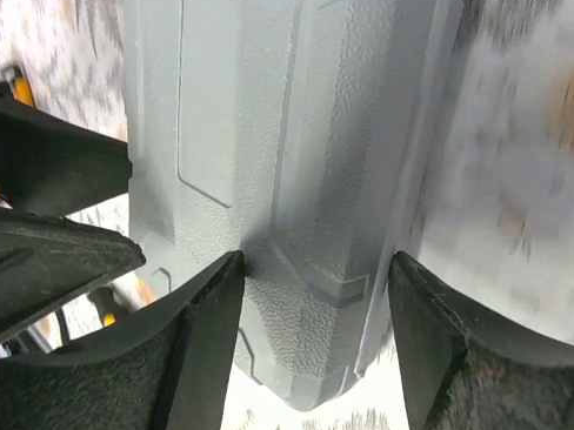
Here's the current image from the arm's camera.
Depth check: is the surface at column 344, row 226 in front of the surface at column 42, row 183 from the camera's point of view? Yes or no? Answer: Yes.
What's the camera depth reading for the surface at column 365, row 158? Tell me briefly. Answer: Roughly 4.5 in from the viewpoint.
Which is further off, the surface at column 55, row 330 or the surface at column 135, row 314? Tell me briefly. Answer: The surface at column 55, row 330 is deeper.
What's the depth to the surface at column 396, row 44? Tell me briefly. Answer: 4.1 in.
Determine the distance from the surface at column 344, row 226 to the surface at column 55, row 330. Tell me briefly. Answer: Around 17.6 in, point to point.
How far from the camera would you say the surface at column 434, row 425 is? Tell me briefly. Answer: It's roughly 3.6 in from the lens.
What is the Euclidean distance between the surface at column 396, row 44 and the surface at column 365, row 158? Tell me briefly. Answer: I get 1.1 in.
